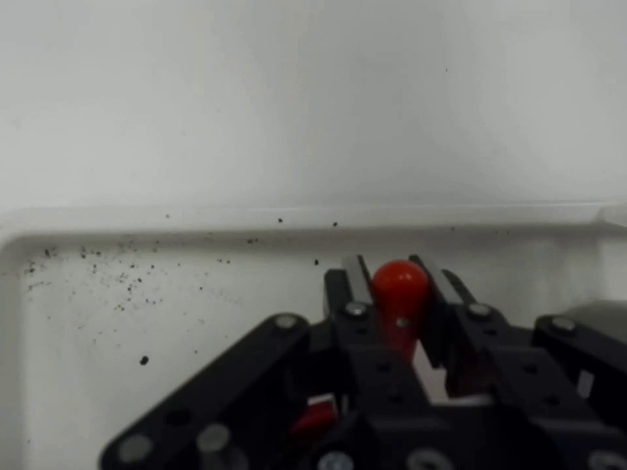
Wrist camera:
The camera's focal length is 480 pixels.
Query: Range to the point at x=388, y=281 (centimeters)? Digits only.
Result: 15.2
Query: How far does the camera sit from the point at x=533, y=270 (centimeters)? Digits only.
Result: 25.1
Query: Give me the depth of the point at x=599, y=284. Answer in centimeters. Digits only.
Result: 25.2
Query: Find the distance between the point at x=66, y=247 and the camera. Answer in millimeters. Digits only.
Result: 237
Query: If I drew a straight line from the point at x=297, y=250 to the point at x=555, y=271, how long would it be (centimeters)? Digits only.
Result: 13.4
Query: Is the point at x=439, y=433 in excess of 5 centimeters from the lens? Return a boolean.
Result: True
